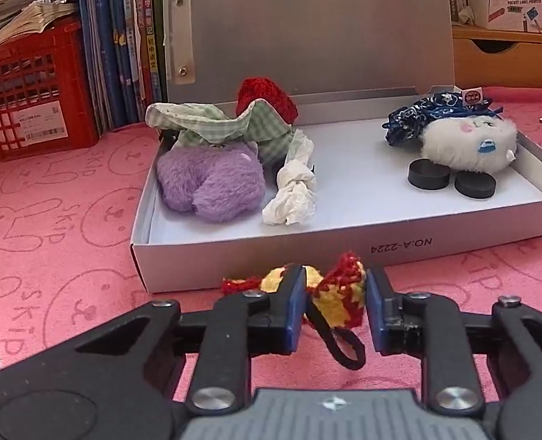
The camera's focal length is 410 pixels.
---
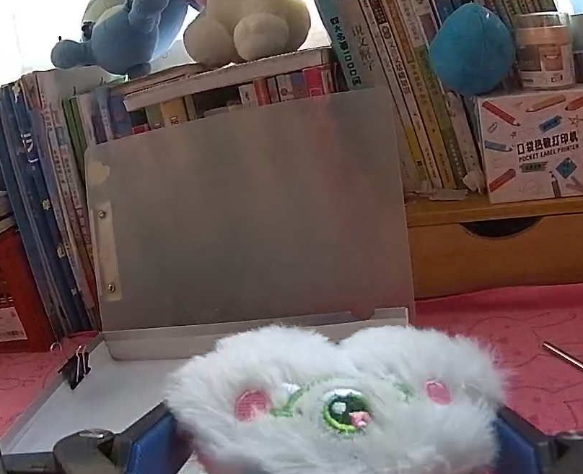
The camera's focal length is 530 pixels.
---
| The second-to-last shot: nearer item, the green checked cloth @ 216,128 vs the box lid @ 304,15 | The green checked cloth. |
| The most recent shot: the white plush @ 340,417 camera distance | 10 centimeters. |
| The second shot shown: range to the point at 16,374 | 53 centimeters. |
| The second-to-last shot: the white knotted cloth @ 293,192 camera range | 27 centimeters. |
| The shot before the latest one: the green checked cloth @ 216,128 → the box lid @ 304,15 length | 20 centimeters. |
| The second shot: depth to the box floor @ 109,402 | 44 centimeters. |
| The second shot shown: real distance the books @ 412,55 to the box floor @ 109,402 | 42 centimeters. |
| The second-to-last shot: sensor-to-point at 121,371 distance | 7 centimeters. |
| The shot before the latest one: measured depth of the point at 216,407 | 6 centimeters. |
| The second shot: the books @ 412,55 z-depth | 49 centimeters. |
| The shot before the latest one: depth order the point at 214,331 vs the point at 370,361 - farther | The point at 370,361. |
